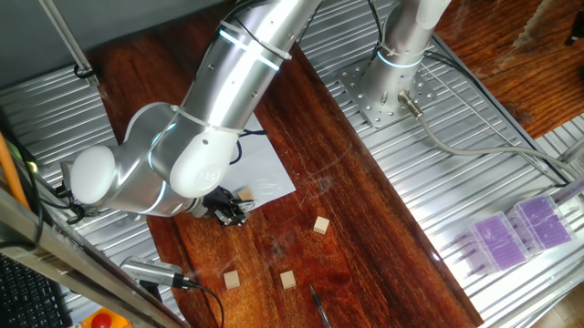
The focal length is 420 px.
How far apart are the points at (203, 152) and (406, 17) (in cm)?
60.7
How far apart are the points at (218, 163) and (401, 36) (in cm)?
60.1
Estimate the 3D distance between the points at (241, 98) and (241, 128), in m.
0.053
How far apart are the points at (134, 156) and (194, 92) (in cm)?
13.8
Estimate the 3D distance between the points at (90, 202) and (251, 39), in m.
0.355
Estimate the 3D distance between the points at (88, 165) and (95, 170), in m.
0.013
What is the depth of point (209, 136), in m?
0.607
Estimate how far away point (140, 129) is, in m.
0.655
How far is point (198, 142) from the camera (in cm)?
60.6
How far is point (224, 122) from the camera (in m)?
0.609
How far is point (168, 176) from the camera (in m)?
0.623
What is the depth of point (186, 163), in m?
0.604
